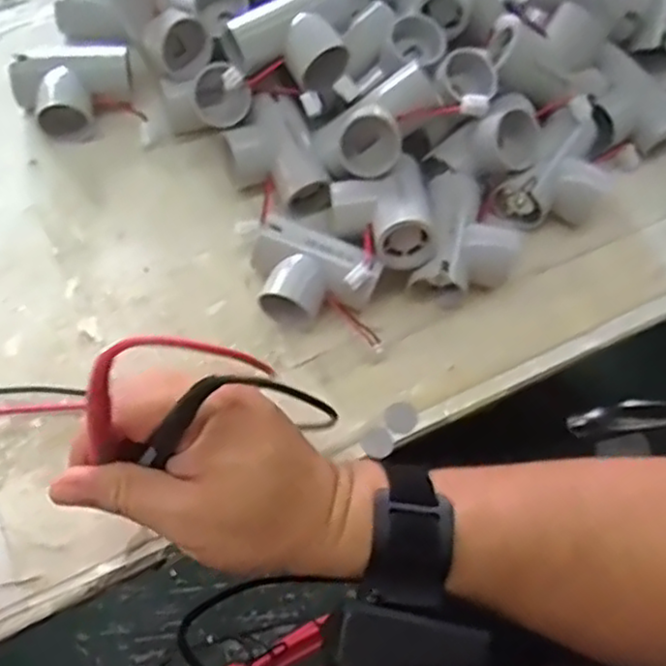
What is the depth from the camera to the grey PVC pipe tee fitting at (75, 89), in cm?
44.7
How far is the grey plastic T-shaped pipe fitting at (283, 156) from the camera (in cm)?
44.0
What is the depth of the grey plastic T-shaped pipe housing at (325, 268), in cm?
40.9
